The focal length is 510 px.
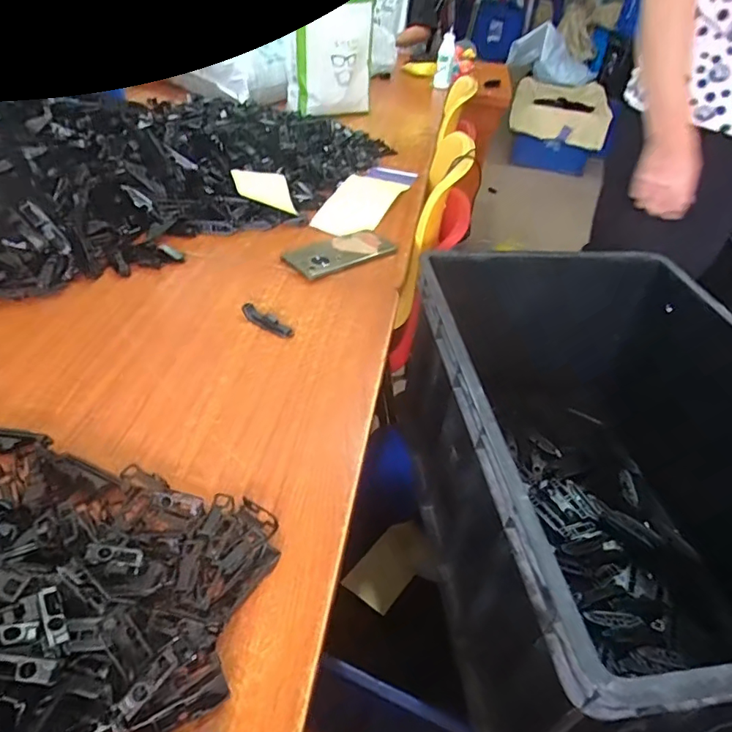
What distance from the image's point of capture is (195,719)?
1.059 feet

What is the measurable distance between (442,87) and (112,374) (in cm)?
142.0

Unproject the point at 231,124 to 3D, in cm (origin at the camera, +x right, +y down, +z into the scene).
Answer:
(-25.0, -45.1, 95.9)

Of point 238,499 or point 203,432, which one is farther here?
point 203,432

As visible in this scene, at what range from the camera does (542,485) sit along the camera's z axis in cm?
82.4

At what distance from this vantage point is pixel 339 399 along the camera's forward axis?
1.820 ft

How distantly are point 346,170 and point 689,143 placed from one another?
0.58m

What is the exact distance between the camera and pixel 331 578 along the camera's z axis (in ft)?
1.32

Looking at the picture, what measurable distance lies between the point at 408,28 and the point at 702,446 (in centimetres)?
189.2

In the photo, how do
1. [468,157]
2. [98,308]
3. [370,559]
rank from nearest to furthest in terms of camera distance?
[98,308] → [468,157] → [370,559]

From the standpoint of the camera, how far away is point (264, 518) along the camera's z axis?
0.43 meters

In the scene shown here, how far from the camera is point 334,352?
1.996ft

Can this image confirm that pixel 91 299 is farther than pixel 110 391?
Yes

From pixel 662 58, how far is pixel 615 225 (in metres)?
0.29

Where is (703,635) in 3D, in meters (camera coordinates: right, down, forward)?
(0.442, 0.353, 0.675)

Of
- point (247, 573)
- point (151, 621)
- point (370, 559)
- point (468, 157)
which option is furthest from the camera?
point (370, 559)

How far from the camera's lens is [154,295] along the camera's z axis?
663mm

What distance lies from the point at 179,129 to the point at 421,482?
29.17 inches

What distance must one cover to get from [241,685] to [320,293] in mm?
468

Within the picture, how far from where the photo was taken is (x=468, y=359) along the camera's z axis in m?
0.59

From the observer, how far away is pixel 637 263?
80.9 centimetres

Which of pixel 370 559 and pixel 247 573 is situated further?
pixel 370 559

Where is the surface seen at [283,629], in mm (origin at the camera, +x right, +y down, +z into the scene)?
(-60, 192, 374)
